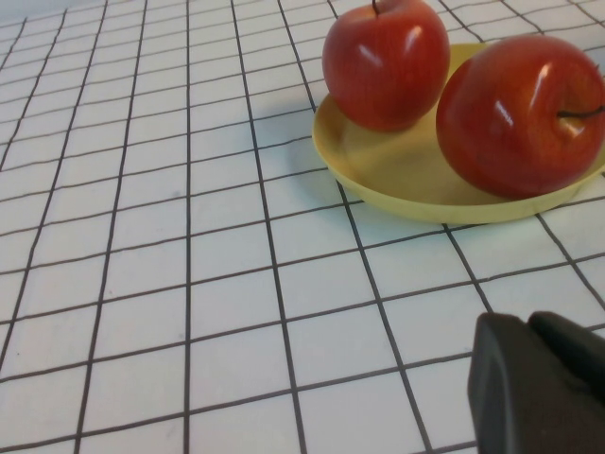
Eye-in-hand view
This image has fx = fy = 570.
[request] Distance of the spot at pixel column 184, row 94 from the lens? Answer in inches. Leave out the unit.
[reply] 18.3
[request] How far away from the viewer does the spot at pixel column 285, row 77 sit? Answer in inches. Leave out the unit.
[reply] 18.1
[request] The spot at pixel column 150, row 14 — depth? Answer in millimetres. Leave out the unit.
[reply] 610
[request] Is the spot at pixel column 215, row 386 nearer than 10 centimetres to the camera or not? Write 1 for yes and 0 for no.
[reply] 0
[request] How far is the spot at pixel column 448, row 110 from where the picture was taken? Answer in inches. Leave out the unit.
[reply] 11.6
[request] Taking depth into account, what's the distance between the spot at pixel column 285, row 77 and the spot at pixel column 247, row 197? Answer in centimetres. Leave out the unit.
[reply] 15.1
